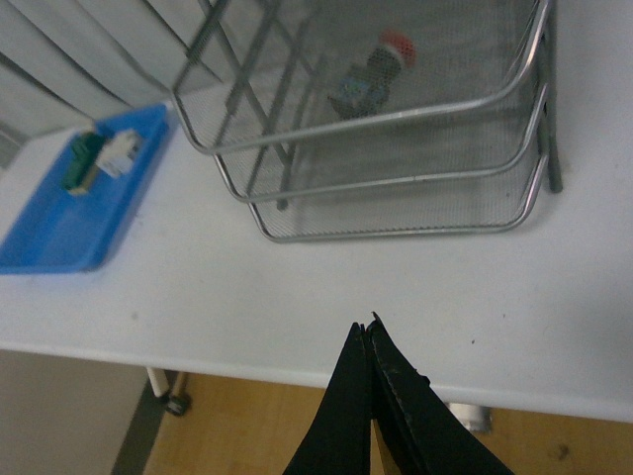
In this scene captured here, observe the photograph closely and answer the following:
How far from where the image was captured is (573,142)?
1.107ft

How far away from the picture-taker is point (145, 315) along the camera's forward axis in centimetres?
45.5

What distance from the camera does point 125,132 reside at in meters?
0.639

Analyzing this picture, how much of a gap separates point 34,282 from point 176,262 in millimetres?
277

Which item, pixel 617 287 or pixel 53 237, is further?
pixel 53 237

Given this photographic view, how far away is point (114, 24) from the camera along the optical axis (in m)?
0.568

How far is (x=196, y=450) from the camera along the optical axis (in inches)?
44.69

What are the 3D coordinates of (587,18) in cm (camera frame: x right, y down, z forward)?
(27.0, -22.4, 39.1)

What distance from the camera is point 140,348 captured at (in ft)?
1.426

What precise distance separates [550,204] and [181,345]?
37.4 cm

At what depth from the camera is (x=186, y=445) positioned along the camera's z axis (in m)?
1.155

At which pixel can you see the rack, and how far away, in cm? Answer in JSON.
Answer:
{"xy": [396, 208], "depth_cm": 37.9}

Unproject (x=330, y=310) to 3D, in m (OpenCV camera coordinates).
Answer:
(0.013, 0.062, 0.360)

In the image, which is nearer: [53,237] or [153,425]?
[53,237]

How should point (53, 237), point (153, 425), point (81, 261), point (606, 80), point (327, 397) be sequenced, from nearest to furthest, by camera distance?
point (327, 397), point (606, 80), point (81, 261), point (53, 237), point (153, 425)

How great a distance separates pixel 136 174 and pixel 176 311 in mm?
252

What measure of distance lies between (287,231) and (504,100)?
0.857 feet

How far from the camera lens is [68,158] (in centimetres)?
73.6
